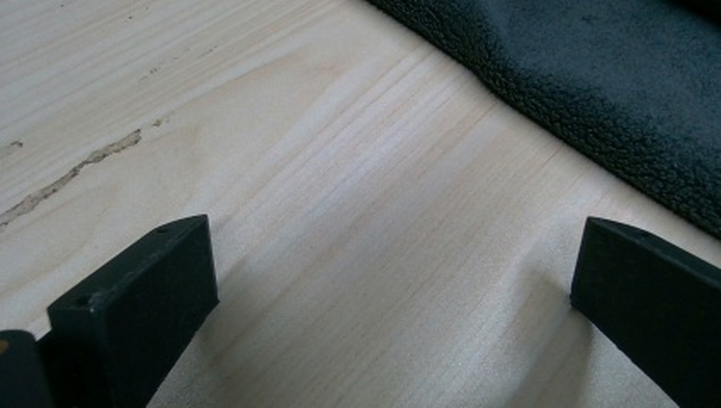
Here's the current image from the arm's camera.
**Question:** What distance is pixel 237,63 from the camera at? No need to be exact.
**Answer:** That's 135 mm.

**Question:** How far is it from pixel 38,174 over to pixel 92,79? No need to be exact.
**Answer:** That's roughly 40 mm.

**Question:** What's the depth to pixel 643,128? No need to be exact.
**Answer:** Roughly 112 mm from the viewpoint.

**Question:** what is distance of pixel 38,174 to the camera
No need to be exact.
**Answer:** That's 114 mm.

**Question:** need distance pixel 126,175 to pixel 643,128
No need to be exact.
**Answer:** Somewhere around 160 mm.

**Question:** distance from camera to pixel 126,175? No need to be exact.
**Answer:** It's roughly 114 mm from the lens.

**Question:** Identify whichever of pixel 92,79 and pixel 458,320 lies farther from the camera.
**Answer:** Pixel 92,79 is farther.

